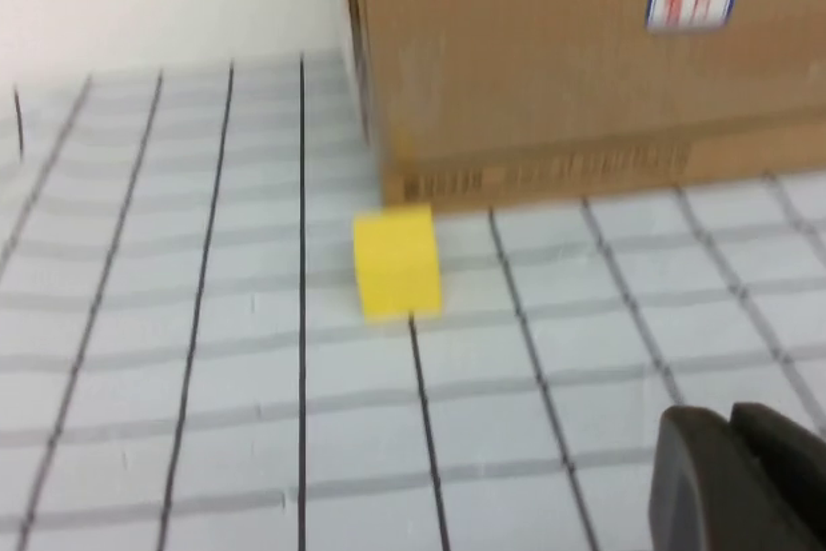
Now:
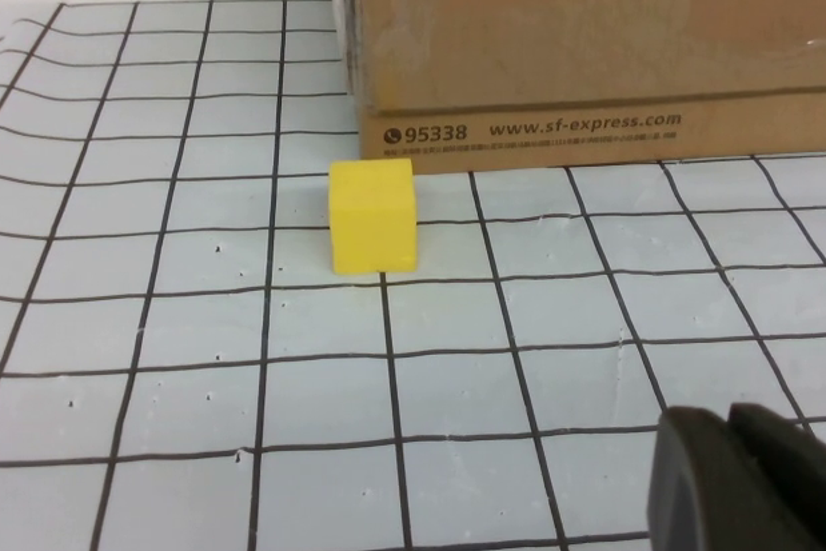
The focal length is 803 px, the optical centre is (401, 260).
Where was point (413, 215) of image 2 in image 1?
[435, 262]
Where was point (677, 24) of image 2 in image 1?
[677, 58]
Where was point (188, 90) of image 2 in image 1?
[216, 151]
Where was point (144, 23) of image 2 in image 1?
[171, 90]
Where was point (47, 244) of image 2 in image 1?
[93, 309]
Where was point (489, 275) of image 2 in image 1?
[513, 311]
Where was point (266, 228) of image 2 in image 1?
[297, 280]
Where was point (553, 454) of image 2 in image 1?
[585, 480]
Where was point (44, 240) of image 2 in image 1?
[90, 304]
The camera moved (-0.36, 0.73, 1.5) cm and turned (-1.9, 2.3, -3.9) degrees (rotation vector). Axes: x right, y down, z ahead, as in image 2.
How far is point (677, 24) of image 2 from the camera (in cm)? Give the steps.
Same point in image 1: (677, 58)
Lens distortion: small
With the camera's turn undone = (677, 58) rotated by (1.9, -2.3, 3.9) degrees = (657, 50)
Shift in y = 50 - 24 = 26 px
Pixels from centre = 50 - 260 = -210 px
Depth = (focal length * move down - pixels from centre * move ahead) / shift = (803 * 0.73 - (-210) * 1.5) / 26 = (586.19 - (-315)) / 26 = 901.19 / 26 = 34.7 cm
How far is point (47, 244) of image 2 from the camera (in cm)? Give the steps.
Same point in image 1: (93, 309)
Lens distortion: small
With the camera's turn undone = (93, 309) rotated by (1.9, -2.3, 3.9) degrees = (54, 260)
Shift in y = 260 - 244 = 16 px
Pixels from centre = 260 - 260 = 0 px
Depth = (focal length * move down - pixels from centre * move ahead) / shift = (803 * 0.73 - 0 * 1.5) / 16 = (586.19 - 0) / 16 = 586.19 / 16 = 36.6 cm
